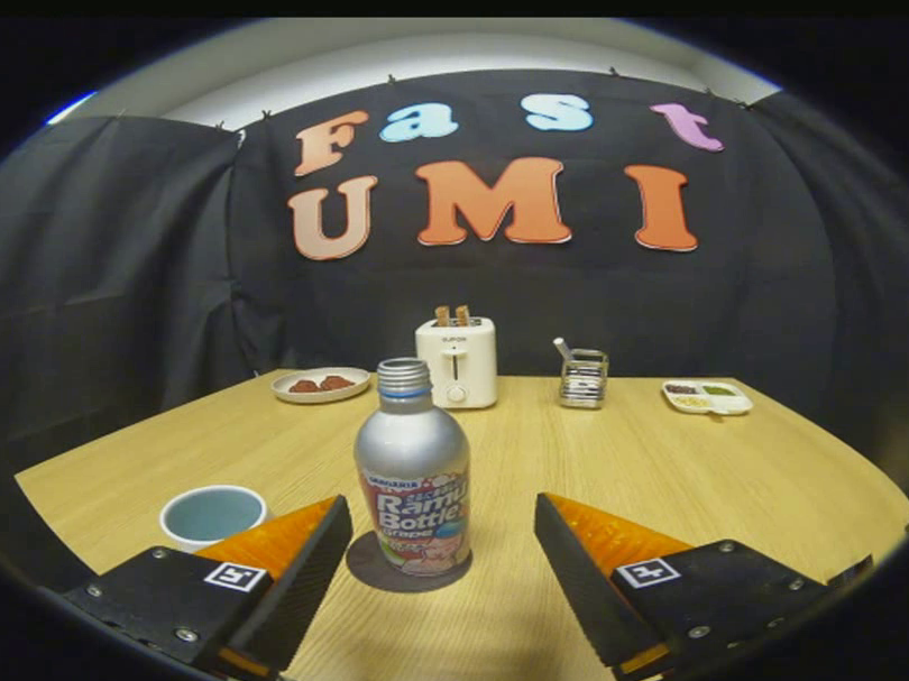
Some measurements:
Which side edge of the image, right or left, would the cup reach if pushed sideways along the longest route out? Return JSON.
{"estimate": "right"}
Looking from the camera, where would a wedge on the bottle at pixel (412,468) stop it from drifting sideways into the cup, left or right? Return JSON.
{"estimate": "left"}
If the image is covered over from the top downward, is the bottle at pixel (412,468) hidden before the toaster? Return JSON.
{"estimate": "no"}
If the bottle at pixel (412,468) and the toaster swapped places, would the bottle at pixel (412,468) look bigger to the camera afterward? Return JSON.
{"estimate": "no"}
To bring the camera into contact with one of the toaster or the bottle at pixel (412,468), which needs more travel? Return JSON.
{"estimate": "the toaster"}
